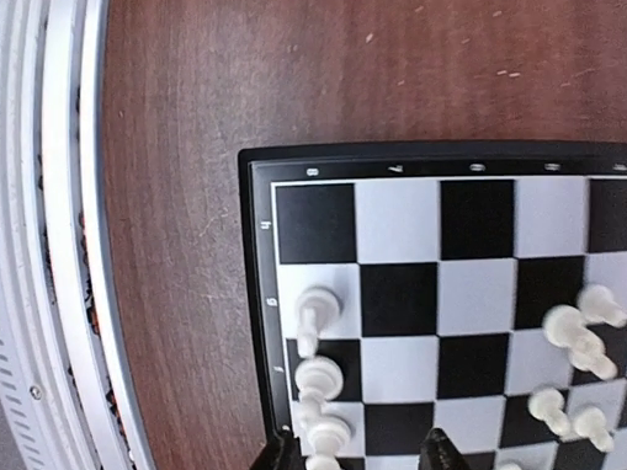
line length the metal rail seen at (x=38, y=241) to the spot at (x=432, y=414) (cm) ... 23
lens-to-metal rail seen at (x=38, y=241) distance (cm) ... 21
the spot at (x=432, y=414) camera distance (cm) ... 17
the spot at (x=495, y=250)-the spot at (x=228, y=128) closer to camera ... spot at (x=495, y=250)
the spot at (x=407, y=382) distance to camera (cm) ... 17
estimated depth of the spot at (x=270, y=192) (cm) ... 16
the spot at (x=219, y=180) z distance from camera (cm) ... 18
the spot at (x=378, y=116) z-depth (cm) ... 17
